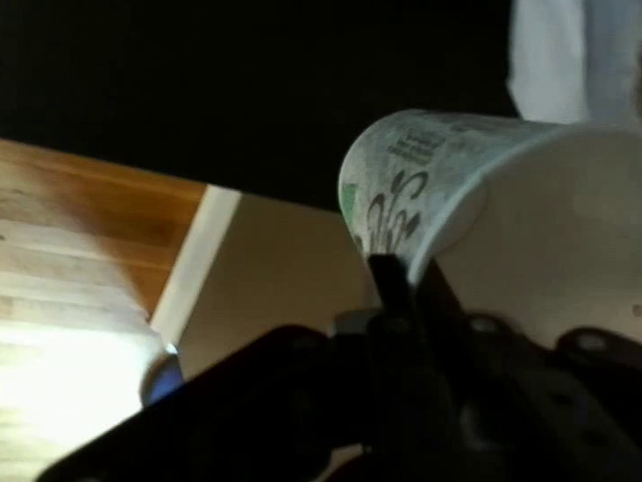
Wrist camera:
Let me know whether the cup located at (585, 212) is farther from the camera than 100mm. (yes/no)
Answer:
yes
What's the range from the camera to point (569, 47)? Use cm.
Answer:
33.0cm or so.
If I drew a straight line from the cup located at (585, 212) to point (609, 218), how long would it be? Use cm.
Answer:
approx 1.1cm
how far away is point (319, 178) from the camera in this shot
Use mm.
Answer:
Estimated at 605mm.
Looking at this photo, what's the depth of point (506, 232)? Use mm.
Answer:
It's 254mm away.
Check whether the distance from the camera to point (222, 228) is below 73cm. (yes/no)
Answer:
no
